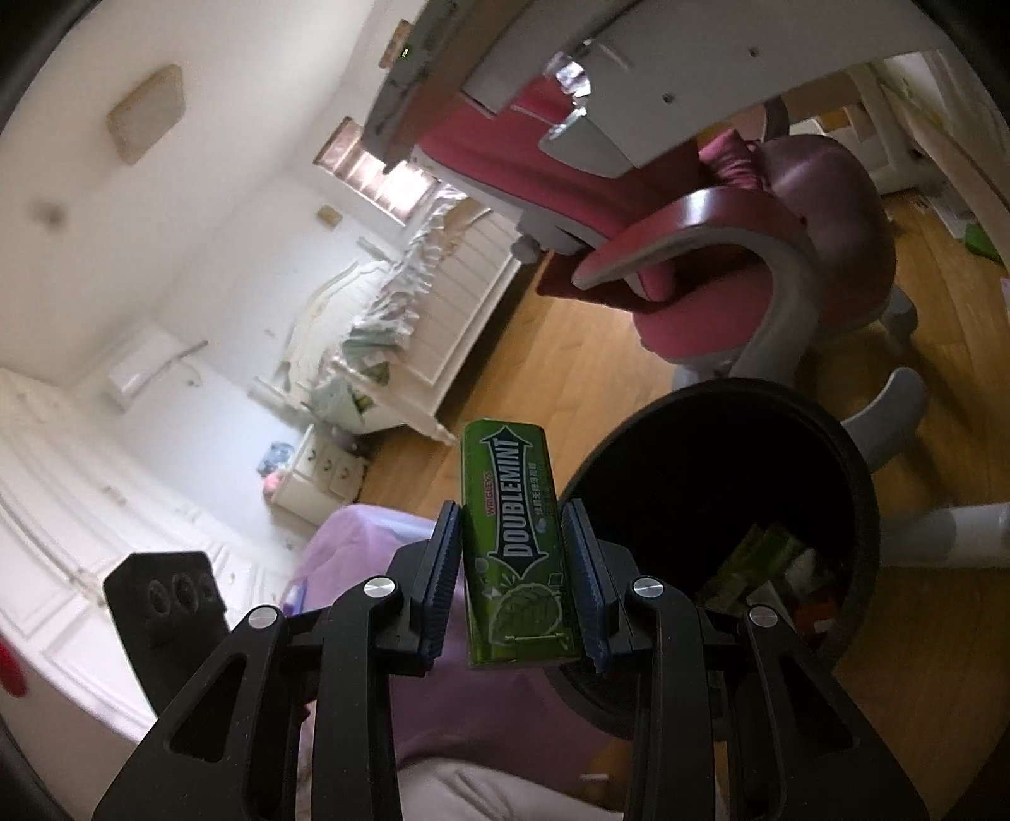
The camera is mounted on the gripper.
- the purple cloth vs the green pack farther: the purple cloth
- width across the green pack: 2.9 centimeters
